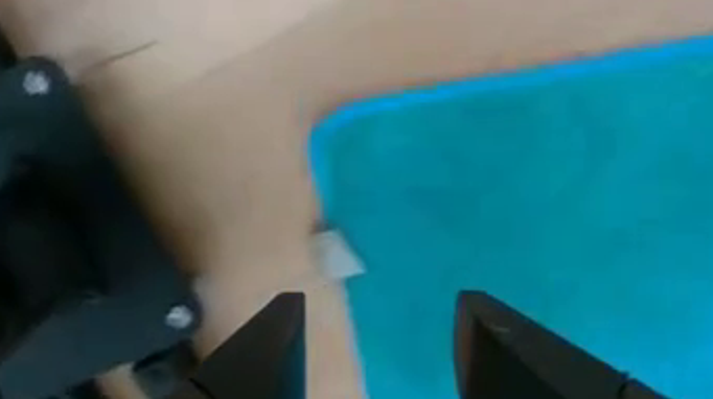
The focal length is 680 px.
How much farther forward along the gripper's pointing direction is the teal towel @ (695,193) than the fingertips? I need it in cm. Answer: Approximately 14.1 cm
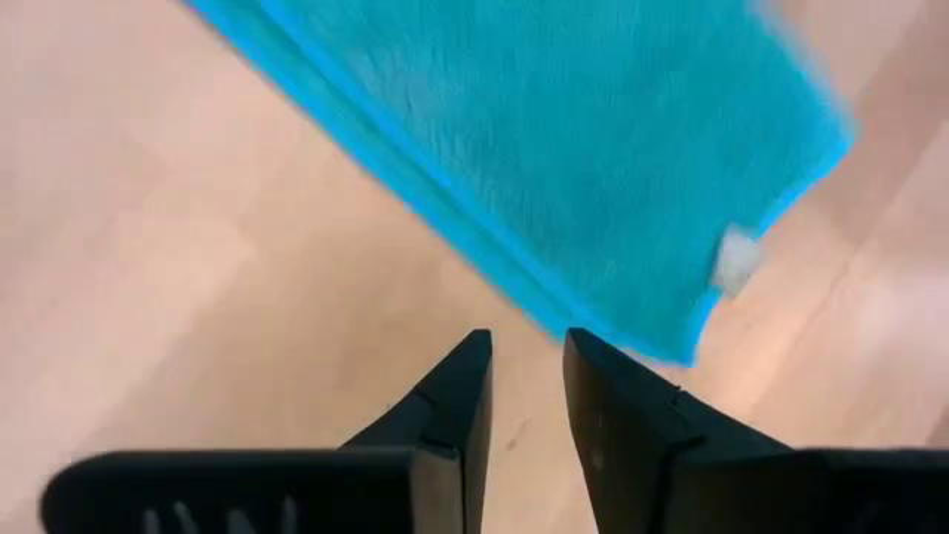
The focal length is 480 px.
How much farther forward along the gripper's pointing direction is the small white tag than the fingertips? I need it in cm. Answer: Approximately 9.0 cm
